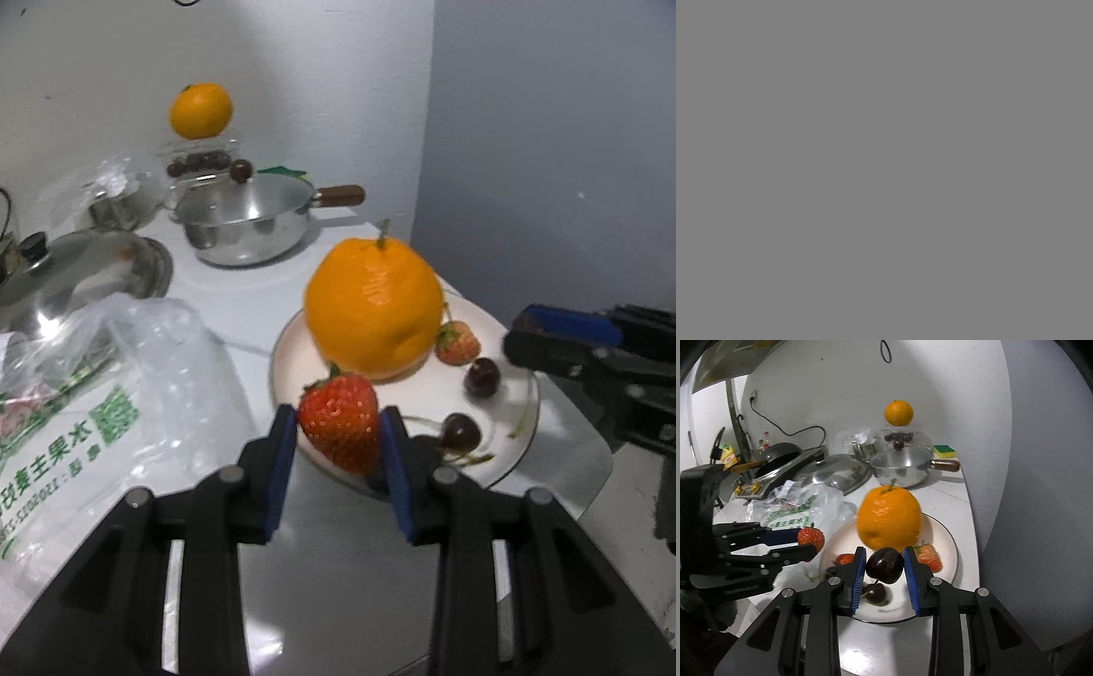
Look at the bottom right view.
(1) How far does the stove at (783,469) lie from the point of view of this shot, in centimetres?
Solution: Around 50.0 centimetres.
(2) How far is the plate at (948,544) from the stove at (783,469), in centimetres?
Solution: Looks like 59.2 centimetres.
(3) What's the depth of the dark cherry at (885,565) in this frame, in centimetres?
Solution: It's about 11.0 centimetres away.
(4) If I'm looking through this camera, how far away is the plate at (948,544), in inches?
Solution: Approximately 7.8 inches.
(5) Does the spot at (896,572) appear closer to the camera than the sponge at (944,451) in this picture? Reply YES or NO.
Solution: YES
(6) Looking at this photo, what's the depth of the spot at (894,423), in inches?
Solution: It's roughly 17.9 inches from the lens.
